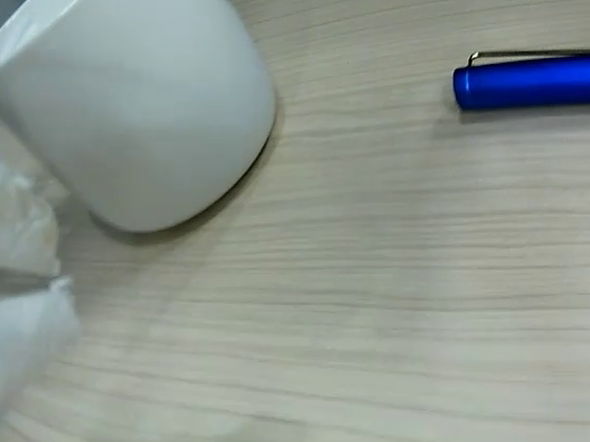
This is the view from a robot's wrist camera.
Prompt: Which one is more distant from the lens: point x=570, y=190 or the mug near x=141, y=102? It may not be in the frame, in which case answer "None".
Response: The mug near x=141, y=102 is farther.

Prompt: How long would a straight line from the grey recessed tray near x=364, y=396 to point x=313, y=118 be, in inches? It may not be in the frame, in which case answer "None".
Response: None

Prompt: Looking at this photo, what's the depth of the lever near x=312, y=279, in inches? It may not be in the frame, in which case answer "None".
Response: None

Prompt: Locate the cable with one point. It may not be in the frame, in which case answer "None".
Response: None

